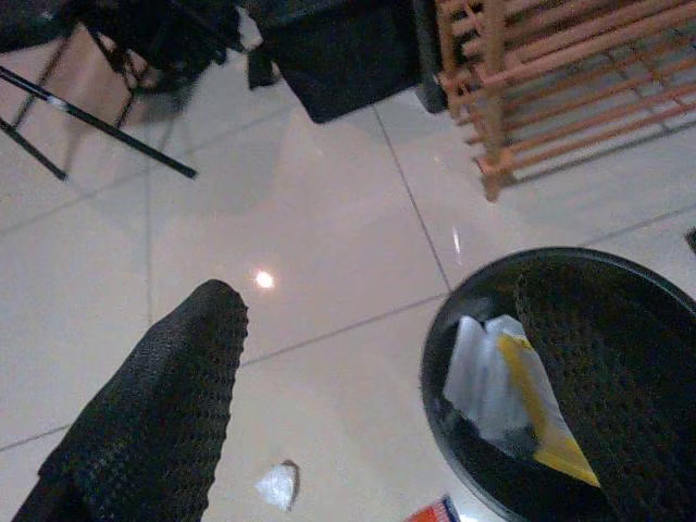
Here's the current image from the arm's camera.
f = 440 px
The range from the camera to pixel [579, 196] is 71.1 cm.
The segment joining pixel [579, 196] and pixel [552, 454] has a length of 49.3 cm.
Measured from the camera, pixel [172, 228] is 91.8 cm away.
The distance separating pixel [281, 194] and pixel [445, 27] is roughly 42.0 cm.
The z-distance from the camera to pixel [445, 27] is 66.0 cm.
